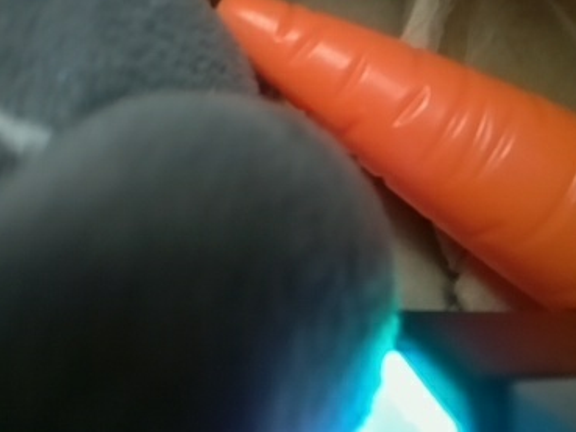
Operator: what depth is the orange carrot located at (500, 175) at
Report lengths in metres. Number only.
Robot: 0.065
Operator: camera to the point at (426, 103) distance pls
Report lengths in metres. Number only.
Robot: 0.065
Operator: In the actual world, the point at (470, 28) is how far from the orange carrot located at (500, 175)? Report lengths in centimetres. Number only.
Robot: 4.7
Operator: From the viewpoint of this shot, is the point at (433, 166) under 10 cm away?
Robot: Yes
